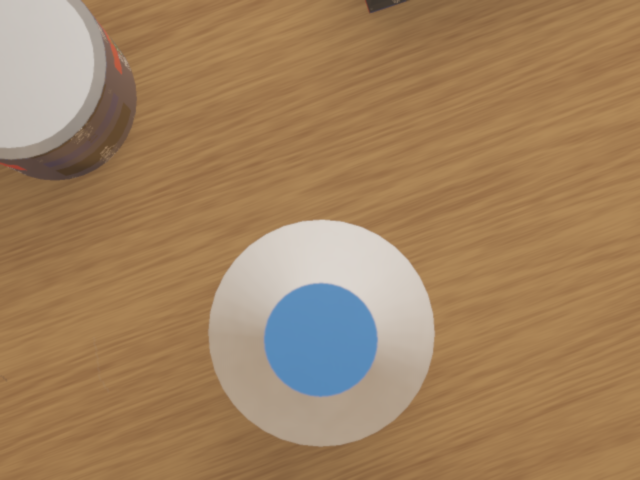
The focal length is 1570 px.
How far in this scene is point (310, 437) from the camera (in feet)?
1.70

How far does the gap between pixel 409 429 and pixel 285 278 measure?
0.788ft

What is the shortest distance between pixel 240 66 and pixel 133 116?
5.4cm

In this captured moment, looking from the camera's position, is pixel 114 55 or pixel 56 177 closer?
pixel 114 55

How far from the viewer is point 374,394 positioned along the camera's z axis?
49.8 cm

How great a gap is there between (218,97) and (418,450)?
0.18m

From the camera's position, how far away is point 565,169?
71.6 cm

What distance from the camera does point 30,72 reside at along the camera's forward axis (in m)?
0.61

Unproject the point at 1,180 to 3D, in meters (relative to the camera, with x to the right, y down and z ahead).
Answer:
(-0.145, -0.027, 0.717)

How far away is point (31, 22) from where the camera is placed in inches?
23.97

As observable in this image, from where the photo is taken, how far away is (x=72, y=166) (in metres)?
0.67

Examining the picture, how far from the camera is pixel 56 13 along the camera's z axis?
609 mm

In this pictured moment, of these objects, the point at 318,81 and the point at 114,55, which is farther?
the point at 318,81

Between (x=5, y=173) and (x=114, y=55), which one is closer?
(x=114, y=55)

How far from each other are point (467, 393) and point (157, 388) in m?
0.14

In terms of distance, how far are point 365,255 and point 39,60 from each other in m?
0.18

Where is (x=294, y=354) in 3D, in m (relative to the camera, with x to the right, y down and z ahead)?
(-0.007, 0.030, 0.412)

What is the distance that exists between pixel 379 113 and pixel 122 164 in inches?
4.71

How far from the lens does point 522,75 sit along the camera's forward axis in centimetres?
71.8

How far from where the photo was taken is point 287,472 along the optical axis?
71.0 centimetres

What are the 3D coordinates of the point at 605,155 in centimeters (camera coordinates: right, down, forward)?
(13.0, -3.9, 71.6)
